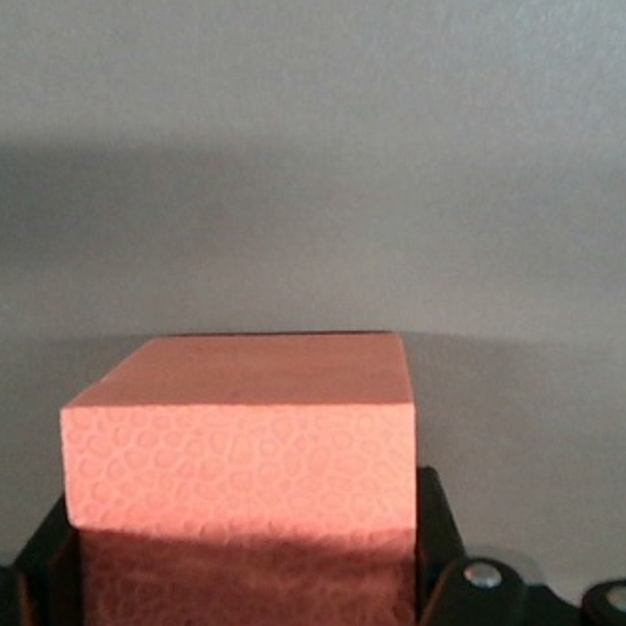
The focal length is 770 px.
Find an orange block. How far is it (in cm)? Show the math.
Pixel: (238, 464)
Endpoints: (69, 516), (414, 511)
Size in pixels = √((414 - 69)² + (516 - 511)²) = 345 px
Physical size ≈ 5.9 cm
Distance from the camera = focal length × physical size / size in pixels = 770 × 5.9 / 345 = 13.2 cm
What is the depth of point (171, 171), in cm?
18.0
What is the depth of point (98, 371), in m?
0.19
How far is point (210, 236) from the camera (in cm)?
18.2
